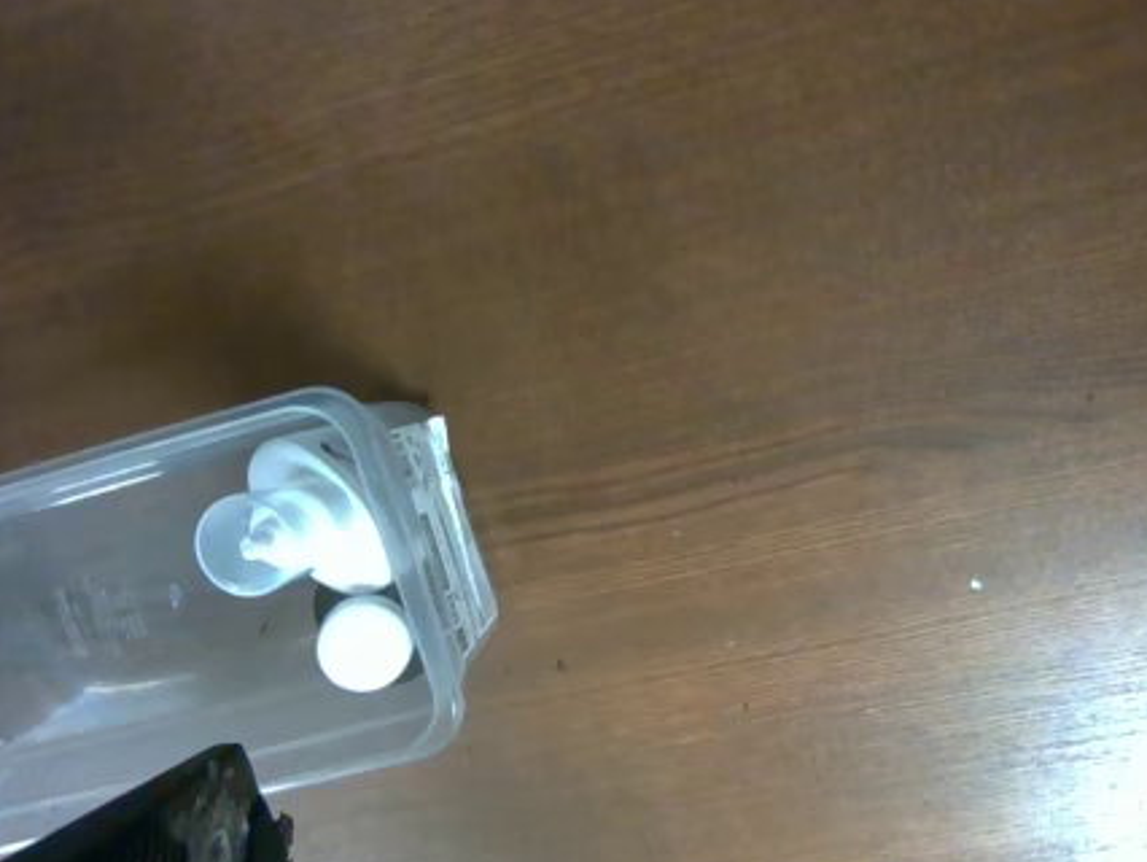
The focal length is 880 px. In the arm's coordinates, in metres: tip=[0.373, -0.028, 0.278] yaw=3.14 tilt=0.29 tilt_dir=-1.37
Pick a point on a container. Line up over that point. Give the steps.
Container: pixel (49, 655)
Spot straight below the gripper: (723, 458)
Error right in the picture: about -0.325 m
Error up in the picture: about -0.101 m
Picture right, in the arm's axes = (cos(yaw), sin(yaw)) = (cos(3.14), sin(3.14)) = (-1.000, 0.002)
Picture up, in the arm's axes = (-sin(yaw), cos(yaw)) = (-0.002, -1.000)
Move = error right * picture right + error up * picture up = -0.325 * (-1.000, 0.002) + (-0.101) * (-0.002, -1.000) = (0.325, 0.100) m
Target = tip + move = (0.373, -0.028) + (0.325, 0.100) = (0.698, 0.072) m
Distance to move = sqrt(0.325^2 + 0.100^2) = 0.340 m
Already lined up (within 0.02 m)? 0.340 >= 0.02, so no
